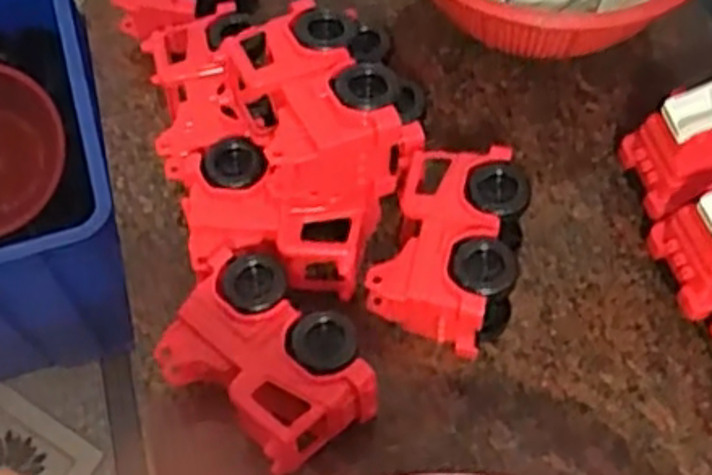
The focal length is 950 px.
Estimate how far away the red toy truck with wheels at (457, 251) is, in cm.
74.0
